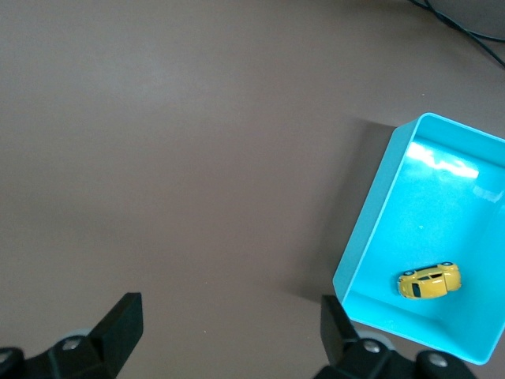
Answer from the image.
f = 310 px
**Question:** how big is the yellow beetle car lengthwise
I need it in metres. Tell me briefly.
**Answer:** The object referred to as the yellow beetle car is roughly 0.103 m long.

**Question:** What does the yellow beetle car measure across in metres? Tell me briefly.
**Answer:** The width across the yellow beetle car works out to 0.050 m.

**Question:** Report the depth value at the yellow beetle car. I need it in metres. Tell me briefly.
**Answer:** The camera sees the yellow beetle car at a depth of 0.511 m.

